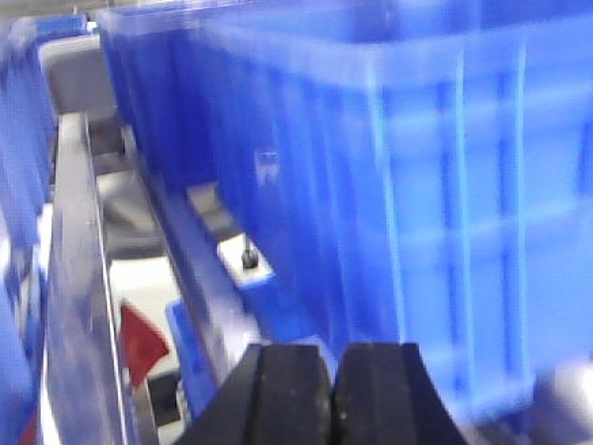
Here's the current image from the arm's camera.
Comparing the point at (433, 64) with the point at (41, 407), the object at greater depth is the point at (41, 407).
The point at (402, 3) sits 665 mm from the camera.
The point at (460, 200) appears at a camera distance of 266 mm.
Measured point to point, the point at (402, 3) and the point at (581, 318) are 442 mm apart.
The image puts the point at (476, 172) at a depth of 263 mm.
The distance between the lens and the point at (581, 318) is 313 mm.
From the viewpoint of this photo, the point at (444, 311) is 288 mm away.
